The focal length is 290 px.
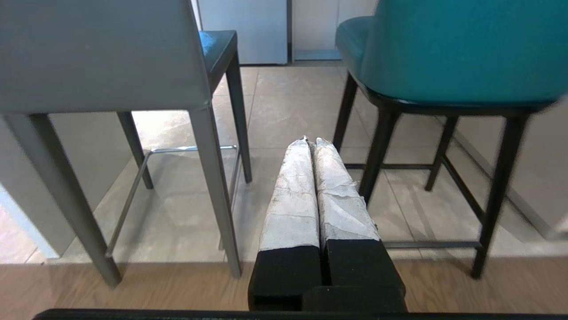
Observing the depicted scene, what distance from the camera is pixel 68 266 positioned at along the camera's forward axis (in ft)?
2.93

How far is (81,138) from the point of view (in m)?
1.02

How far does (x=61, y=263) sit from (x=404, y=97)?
1.09 metres

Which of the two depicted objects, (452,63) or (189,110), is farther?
(189,110)

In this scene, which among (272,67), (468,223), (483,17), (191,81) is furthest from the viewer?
(272,67)

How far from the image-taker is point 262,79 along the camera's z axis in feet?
6.90

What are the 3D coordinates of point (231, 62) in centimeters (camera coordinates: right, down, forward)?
(-16.3, -30.7, 87.0)

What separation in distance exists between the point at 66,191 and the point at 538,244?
4.500 feet

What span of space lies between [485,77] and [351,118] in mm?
1185

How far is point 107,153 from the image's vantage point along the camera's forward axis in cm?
116.6

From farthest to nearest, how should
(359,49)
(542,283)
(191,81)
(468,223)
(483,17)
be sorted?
(468,223) > (542,283) > (359,49) > (191,81) > (483,17)

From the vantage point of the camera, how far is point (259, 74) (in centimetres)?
218.2

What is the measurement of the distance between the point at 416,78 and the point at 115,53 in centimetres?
49.6

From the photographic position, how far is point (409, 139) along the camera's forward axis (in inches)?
57.25

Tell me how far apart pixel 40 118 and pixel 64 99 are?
3.96 inches

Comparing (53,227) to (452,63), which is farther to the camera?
(53,227)

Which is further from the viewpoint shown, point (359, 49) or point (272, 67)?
point (272, 67)

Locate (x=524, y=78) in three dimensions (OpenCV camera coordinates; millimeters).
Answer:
(388, -140, 462)

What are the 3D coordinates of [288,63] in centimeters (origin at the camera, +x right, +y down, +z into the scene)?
(2.5, -82.5, 236.3)

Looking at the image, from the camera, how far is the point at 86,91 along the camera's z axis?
49.8cm

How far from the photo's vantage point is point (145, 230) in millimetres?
1006

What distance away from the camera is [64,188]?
0.63m

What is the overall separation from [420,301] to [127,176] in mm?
1200
